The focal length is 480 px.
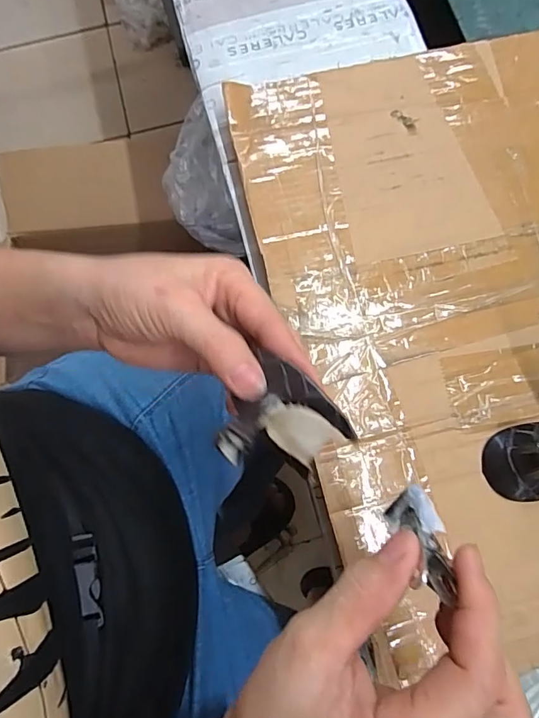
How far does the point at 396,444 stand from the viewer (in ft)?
1.016

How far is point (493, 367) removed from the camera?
326 mm

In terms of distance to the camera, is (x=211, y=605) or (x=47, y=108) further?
(x=47, y=108)

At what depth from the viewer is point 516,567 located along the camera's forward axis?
0.284 metres

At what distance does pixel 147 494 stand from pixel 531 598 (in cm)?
28.7

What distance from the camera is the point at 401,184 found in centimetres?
37.8

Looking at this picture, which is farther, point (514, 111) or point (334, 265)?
point (514, 111)

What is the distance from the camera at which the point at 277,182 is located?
383 millimetres

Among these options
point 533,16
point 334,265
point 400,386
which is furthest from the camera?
point 533,16

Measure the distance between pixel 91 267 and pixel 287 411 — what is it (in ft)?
0.425

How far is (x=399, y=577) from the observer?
0.178 metres

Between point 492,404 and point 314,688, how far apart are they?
0.218m

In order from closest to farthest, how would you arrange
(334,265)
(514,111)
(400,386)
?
(400,386), (334,265), (514,111)

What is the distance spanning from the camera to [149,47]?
1638mm

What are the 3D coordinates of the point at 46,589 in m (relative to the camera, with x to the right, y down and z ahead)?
(-0.107, 0.113, 0.243)

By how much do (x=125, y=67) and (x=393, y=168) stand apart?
1.607 metres

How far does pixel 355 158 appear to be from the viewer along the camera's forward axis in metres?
0.384

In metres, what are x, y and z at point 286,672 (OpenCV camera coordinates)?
(0.007, 0.121, 0.179)

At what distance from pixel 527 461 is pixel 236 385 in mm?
192

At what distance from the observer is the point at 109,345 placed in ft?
0.917

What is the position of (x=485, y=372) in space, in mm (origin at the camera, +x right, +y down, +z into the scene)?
(152, 10, 325)

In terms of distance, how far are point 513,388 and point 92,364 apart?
0.372 m

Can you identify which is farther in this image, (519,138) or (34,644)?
(519,138)
